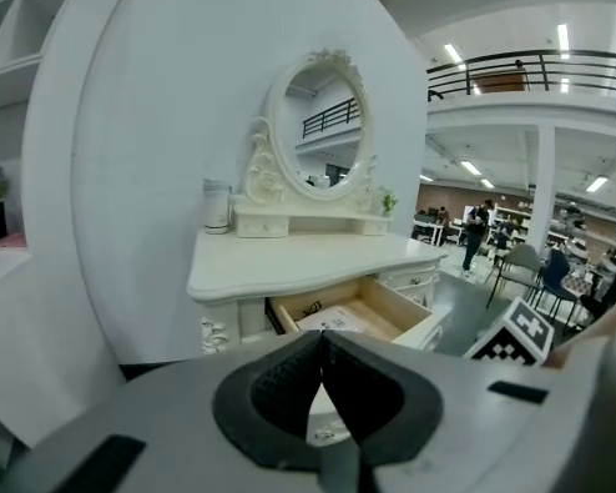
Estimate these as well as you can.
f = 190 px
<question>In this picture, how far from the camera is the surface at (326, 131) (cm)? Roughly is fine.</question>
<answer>About 78 cm</answer>
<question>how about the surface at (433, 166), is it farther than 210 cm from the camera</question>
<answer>Yes</answer>
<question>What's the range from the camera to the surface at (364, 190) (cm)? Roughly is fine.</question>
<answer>About 92 cm</answer>
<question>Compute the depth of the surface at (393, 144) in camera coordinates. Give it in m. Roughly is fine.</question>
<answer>About 0.97 m</answer>
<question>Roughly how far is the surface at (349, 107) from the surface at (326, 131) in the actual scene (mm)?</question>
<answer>About 202 mm</answer>
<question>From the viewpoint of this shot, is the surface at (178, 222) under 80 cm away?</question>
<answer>Yes</answer>
